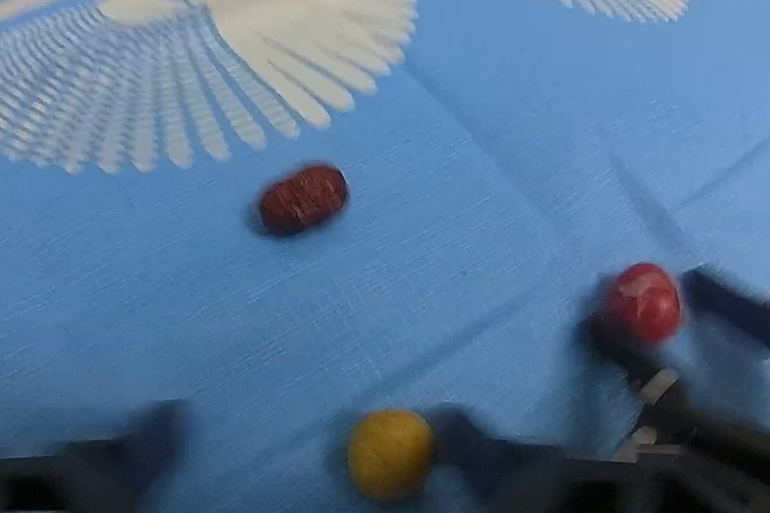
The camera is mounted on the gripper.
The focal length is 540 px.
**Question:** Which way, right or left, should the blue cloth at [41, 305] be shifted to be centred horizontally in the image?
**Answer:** Right.

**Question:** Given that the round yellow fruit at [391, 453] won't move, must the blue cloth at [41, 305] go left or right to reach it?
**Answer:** Right.

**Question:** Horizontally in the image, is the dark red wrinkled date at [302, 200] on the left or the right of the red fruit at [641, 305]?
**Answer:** Left.

